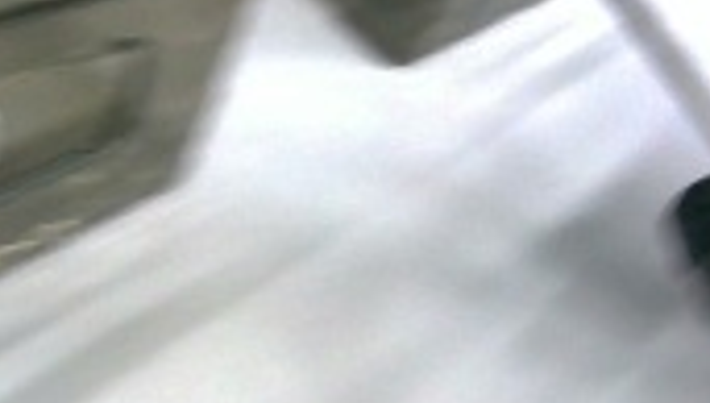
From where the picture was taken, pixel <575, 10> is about 357 millimetres away.
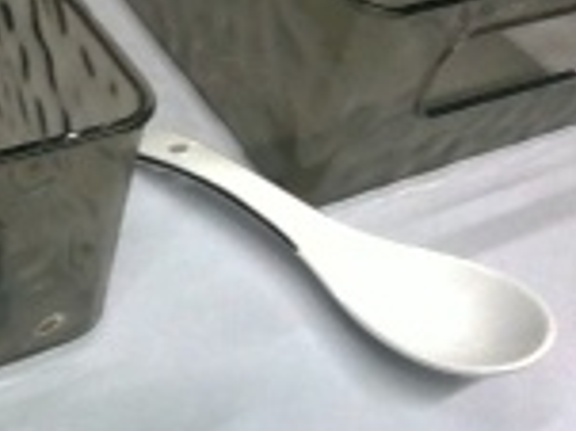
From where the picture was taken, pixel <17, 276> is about 174 millimetres away.
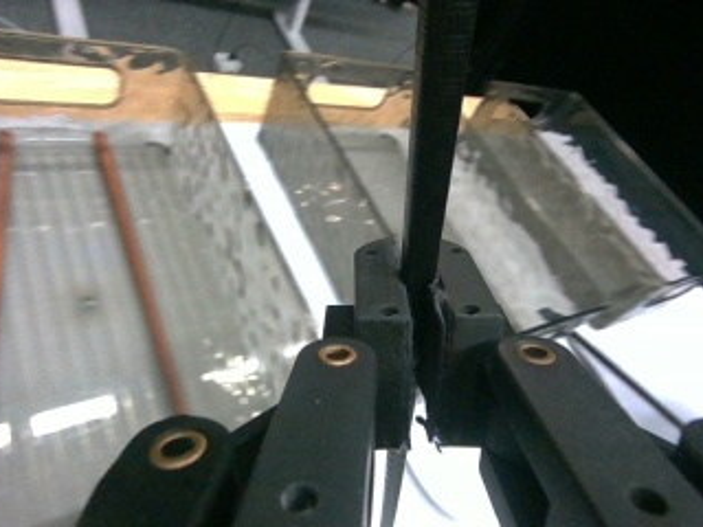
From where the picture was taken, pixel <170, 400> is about 244 millimetres away.
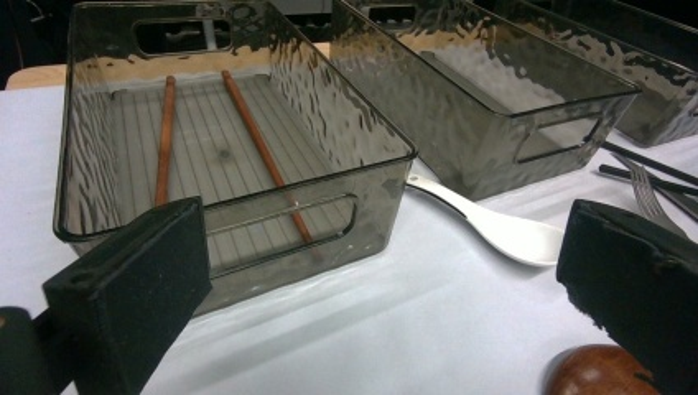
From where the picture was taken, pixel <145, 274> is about 63 millimetres away.
